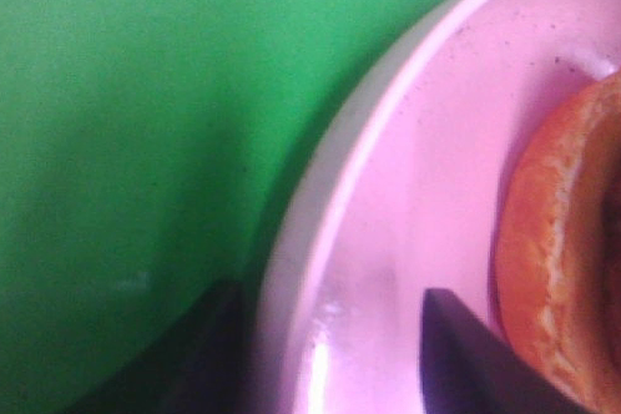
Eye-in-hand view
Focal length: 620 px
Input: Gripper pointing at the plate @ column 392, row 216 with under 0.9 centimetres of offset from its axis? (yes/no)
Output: No
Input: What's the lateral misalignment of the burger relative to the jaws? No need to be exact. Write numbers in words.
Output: Right by six centimetres
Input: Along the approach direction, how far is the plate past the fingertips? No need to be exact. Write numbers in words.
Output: Two centimetres
